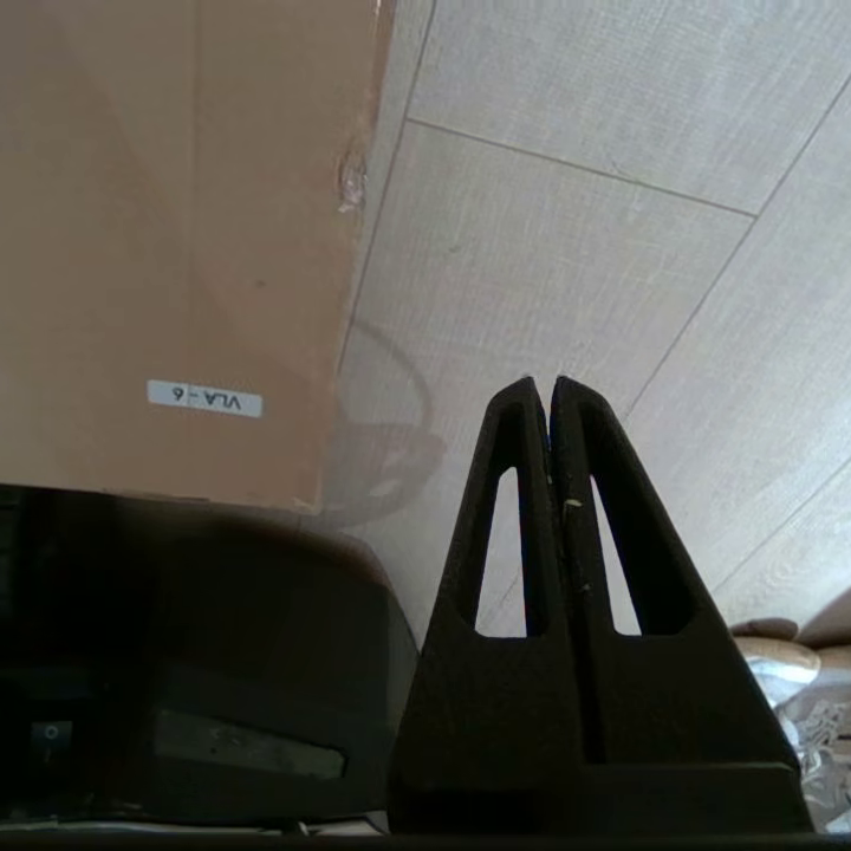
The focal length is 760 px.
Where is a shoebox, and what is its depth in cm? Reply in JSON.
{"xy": [46, 181], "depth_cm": 22.5}
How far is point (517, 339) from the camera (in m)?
0.483
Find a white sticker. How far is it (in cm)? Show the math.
Location: (173, 394)
Endpoints: (148, 390), (261, 406)
Size in the image = sqrt((261 - 148)^2 + (406 - 390)^2) = 114 px
Real size: about 4.0 cm
Distance = focal length * real size / size in the image = 760 * 4.0 / 114 = 26.7 cm
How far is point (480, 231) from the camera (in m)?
0.419
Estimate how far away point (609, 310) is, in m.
0.469
